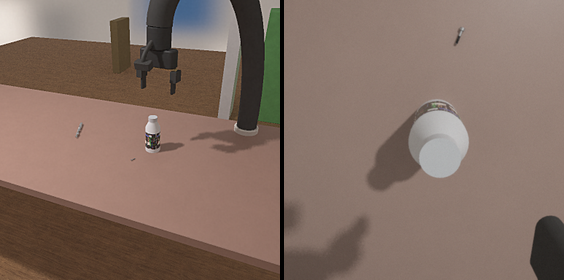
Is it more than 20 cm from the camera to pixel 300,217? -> Yep.
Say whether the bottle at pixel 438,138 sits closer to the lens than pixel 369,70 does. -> Yep.
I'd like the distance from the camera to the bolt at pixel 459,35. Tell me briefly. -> 28.3 cm, roughly.
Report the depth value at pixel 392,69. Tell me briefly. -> Around 29.9 cm.
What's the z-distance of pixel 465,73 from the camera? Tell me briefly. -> 29.8 cm from the camera.
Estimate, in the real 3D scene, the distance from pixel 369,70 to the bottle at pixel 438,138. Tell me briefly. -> Somewhere around 15.4 cm.
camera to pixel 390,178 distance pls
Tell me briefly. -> It's 33.5 cm away.
